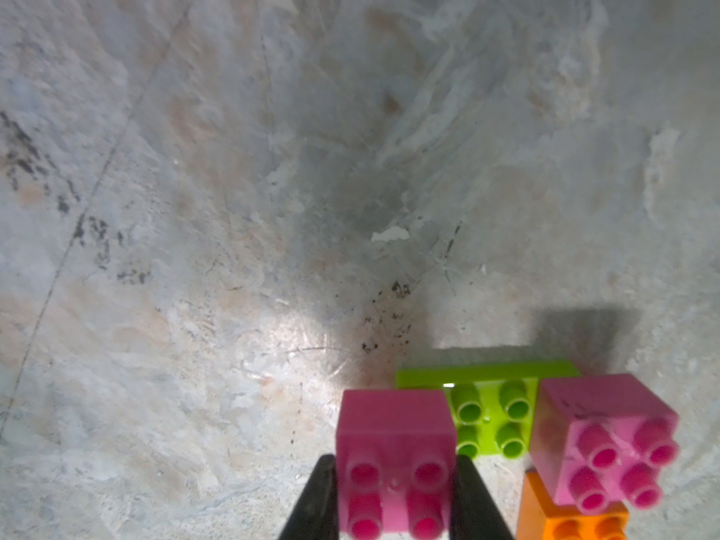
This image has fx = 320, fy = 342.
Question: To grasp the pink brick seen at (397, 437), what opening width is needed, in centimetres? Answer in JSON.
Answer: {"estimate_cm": 3.3}

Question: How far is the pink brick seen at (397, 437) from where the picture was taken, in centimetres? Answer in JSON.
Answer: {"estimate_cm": 9.0}

